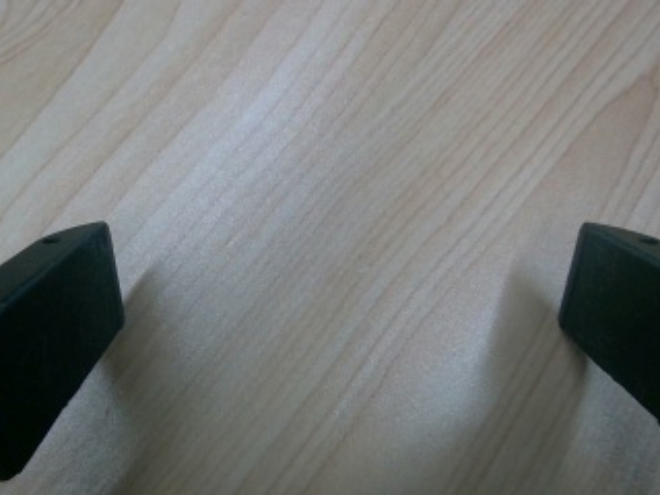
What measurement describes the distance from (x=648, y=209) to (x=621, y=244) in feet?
0.149

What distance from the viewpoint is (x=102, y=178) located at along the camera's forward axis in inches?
4.09

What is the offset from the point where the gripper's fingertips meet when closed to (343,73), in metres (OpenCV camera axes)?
(-0.001, -0.048, 0.006)

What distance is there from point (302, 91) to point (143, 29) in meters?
0.049

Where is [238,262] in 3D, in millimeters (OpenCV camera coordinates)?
(-20, 3, 98)

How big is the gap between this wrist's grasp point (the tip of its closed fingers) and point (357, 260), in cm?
1.2

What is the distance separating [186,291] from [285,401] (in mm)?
31

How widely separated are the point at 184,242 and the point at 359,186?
4.2cm

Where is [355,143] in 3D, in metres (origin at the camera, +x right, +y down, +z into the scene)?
(0.006, -0.026, 0.111)

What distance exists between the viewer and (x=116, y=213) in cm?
10.1

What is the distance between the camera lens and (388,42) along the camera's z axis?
12.3cm

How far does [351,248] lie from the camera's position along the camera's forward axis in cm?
10.1

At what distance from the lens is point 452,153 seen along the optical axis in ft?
0.364

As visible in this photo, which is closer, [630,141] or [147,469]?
[147,469]

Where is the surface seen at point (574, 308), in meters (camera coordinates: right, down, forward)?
(0.046, 0.011, 0.085)

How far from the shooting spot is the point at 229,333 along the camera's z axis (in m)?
0.093

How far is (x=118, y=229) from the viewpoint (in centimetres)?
10.0

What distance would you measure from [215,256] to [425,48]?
0.261 ft

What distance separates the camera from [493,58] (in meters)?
0.122

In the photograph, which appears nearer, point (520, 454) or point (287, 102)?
point (520, 454)

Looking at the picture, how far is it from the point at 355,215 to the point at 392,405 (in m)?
0.042

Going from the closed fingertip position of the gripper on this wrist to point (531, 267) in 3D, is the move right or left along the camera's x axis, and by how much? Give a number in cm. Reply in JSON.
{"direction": "right", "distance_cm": 4.0}

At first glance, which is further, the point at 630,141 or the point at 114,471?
the point at 630,141

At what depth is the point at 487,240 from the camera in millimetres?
103

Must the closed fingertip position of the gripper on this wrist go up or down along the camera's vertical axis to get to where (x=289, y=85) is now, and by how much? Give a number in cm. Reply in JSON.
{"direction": "up", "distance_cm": 4.4}
